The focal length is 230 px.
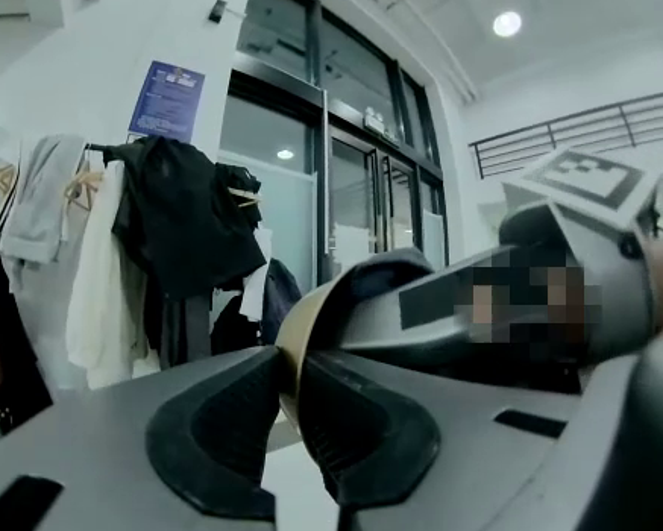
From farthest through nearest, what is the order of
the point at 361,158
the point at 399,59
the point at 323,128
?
the point at 399,59 → the point at 361,158 → the point at 323,128

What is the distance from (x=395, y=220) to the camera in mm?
2573

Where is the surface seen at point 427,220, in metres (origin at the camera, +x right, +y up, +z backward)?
(1.354, 0.601, -3.166)

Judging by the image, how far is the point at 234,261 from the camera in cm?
62.0

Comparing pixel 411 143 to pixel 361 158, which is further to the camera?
pixel 411 143

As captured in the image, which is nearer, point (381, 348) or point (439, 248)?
point (381, 348)

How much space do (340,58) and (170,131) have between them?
2.609 meters

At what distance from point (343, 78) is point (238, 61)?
1503mm

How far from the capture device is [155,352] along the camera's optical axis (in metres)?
0.745

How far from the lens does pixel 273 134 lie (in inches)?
63.77

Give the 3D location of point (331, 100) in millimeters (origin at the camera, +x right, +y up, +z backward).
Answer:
(58, 1519, -1831)

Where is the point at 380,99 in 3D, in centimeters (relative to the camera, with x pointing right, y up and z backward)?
(76.9, 226.7, -274.4)

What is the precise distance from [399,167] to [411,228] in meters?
0.765

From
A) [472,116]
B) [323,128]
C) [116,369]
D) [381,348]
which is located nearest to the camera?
[381,348]

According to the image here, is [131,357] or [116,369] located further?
[131,357]

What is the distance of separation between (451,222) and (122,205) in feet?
12.978

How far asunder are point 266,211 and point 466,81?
4.891 m

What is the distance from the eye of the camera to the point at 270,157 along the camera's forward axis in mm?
1598

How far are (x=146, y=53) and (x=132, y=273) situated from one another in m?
1.128

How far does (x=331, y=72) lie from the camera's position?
2081 millimetres

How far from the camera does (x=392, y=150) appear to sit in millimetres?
2569

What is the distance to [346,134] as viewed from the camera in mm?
2050

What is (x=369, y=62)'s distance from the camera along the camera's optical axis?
105.78 inches
